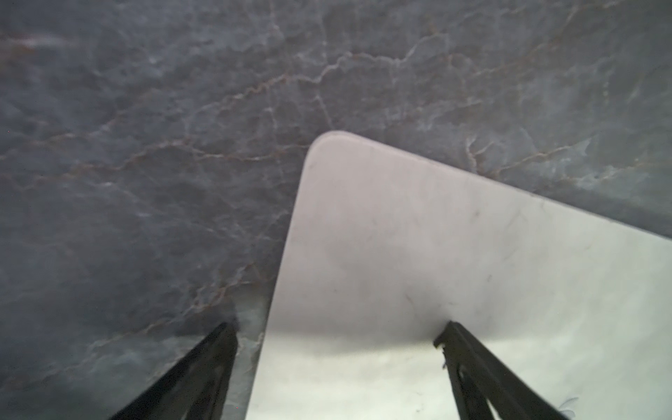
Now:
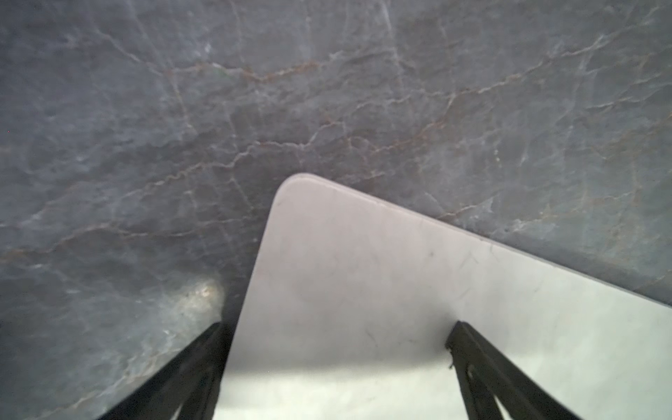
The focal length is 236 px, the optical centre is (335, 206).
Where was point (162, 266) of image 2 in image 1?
[236, 193]
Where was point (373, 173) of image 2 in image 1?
[469, 101]
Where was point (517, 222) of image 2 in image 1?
[609, 168]
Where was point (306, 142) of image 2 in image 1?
[402, 57]
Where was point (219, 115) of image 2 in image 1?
[310, 16]
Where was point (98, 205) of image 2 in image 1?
[172, 119]
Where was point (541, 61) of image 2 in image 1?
out of view
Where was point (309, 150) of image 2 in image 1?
[405, 68]
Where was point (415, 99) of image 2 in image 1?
[531, 11]
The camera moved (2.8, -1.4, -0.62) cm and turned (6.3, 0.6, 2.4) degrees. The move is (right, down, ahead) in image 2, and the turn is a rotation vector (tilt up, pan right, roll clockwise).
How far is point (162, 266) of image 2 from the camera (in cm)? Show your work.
In image 1: (236, 193)
Lens distortion: small
Corrected for the turn = (236, 193) rotated by (-6.3, -0.6, -2.4) degrees = (233, 223)
Parallax in x = 233 − 162 = 71 px
Pixels from centre = 233 − 335 = -102 px
Depth = (focal length × move right − pixels from centre × move ahead) / parallax = (236 × 2.8 − (-102) × (-0.62)) / 71 = (660.8 − 63.24) / 71 = 597.56 / 71 = 8.4 cm
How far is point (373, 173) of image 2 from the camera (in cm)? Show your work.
In image 1: (469, 101)
Lens distortion: small
Corrected for the turn = (469, 101) rotated by (-6.3, -0.6, -2.4) degrees = (456, 126)
Parallax in x = 456 − 373 = 83 px
Pixels from centre = 456 − 335 = 121 px
Depth = (focal length × move right − pixels from centre × move ahead) / parallax = (236 × 2.8 − 121 × (-0.62)) / 83 = (660.8 − (-75.02)) / 83 = 735.82 / 83 = 8.9 cm
